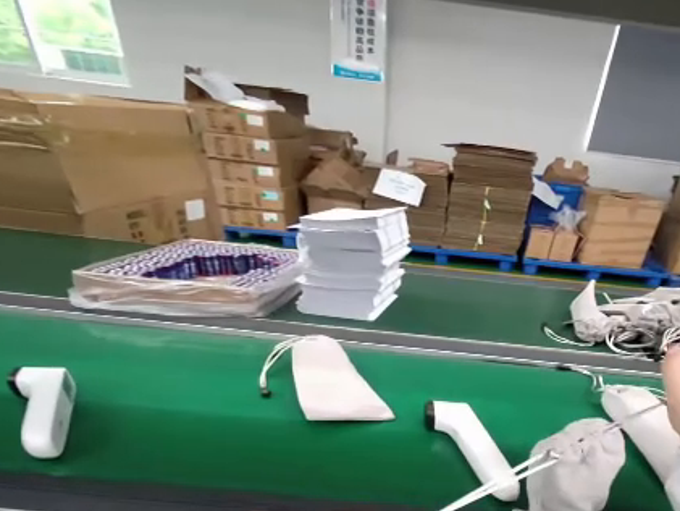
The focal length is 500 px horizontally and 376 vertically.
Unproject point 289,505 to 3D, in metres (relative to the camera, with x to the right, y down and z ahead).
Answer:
(-0.039, 0.212, 0.314)

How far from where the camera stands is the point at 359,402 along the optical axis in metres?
0.49

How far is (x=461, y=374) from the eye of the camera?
617 mm

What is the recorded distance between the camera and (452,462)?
1.295 ft

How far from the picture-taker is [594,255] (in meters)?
2.54

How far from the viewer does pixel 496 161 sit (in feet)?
8.96

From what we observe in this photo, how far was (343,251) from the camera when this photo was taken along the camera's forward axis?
0.68 meters

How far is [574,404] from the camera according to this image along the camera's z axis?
48.9cm

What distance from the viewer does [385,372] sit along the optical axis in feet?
2.13

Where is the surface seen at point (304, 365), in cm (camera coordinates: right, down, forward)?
(-3.9, 15.1, 54.7)

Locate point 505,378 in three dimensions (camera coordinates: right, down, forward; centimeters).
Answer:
(19.9, 19.7, 59.0)

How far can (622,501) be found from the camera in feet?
1.00
